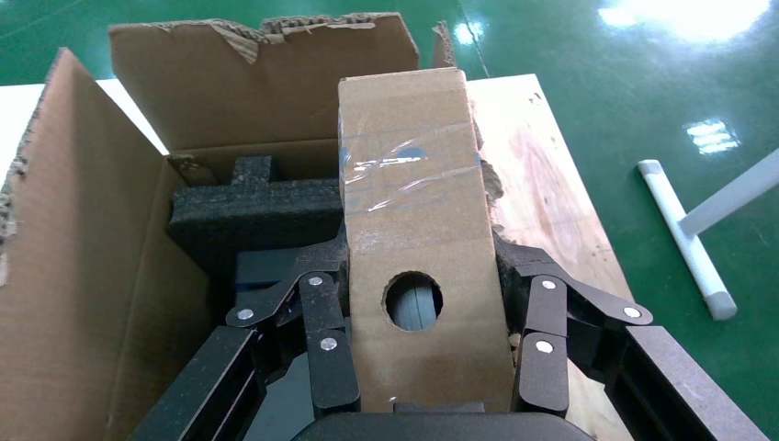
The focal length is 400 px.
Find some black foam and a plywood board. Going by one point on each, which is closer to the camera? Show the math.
Black foam: pixel (248, 208), depth ≈ 39.9 cm
Plywood board: pixel (542, 175), depth ≈ 109.5 cm
Comparison: 39.9 < 109.5
Closer: black foam
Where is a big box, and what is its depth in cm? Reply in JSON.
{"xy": [92, 277], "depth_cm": 30.0}
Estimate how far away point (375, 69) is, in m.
0.357
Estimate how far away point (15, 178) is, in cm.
24.4
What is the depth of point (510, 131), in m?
1.146
